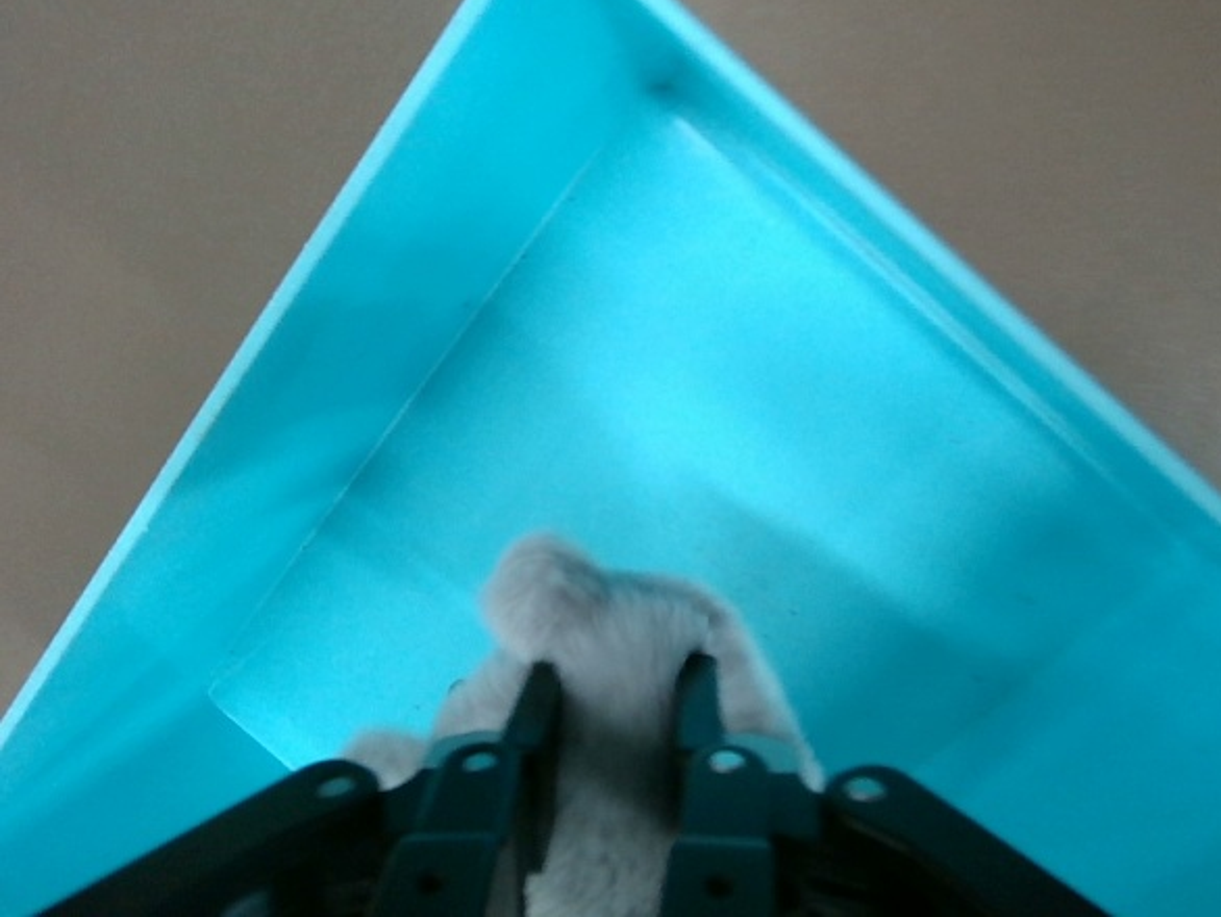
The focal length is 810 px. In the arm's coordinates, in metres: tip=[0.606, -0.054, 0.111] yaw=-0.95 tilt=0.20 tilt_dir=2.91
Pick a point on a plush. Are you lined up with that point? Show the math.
Plush: pixel (605, 647)
Where the gripper would land: (622, 731)
Offset right in the picture ≈ -0.003 m
Offset up in the picture ≈ 0.020 m
Picture right, in the arm's axes = (cos(yaw), sin(yaw)) = (cos(-0.95), sin(-0.95)) = (0.582, -0.813)
Picture up, in the arm's axes = (-sin(yaw), cos(yaw)) = (0.813, 0.582)
Move = offset right * picture right + offset up * picture up = -0.003 * (0.582, -0.813) + 0.020 * (0.813, 0.582) = (0.015, 0.014) m
Target = tip + move = (0.606, -0.054) + (0.015, 0.014) = (0.621, -0.040) m
Distance to move = sqrt(0.015^2 + 0.014^2) = 0.021 m
Lined up (within 0.02 m)? 0.021 >= 0.02, so no
